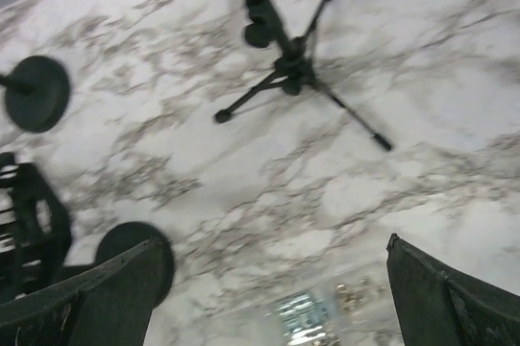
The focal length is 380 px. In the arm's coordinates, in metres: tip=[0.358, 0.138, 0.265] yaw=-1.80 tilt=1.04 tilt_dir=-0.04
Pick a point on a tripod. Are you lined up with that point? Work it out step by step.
Tripod: pixel (293, 72)
Spot straight below the gripper: (360, 251)
Offset right in the image ≈ -0.046 m
Offset up in the image ≈ 0.165 m
Image right, in the arm's axes = (cos(yaw), sin(yaw)) = (cos(-1.80), sin(-1.80)) = (-0.227, -0.974)
Image up, in the arm's axes = (-sin(yaw), cos(yaw)) = (0.974, -0.227)
Move = offset right × image right + offset up × image up = -0.046 × (-0.227, -0.974) + 0.165 × (0.974, -0.227) = (0.171, 0.007) m
Target = tip + move = (0.358, 0.138) + (0.171, 0.007) = (0.529, 0.145) m
Distance to move = √(0.171² + 0.007²) = 0.171 m
Lined up (within 0.02 m)? 0.171 ≥ 0.02, so no
